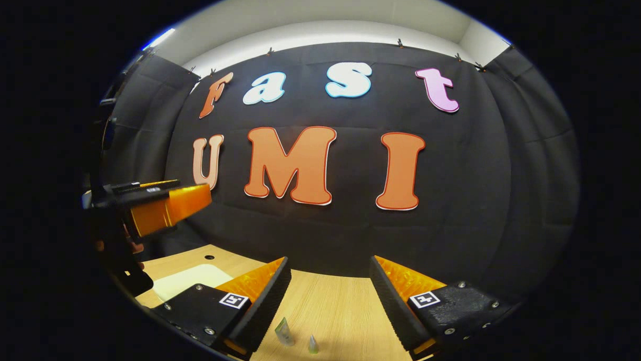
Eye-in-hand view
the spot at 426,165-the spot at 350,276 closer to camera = the spot at 426,165
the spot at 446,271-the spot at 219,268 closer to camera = the spot at 446,271
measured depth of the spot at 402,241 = 52.9 cm
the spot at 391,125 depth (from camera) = 52.0 cm
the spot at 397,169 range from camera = 52.2 cm
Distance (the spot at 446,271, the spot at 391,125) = 69.7 cm
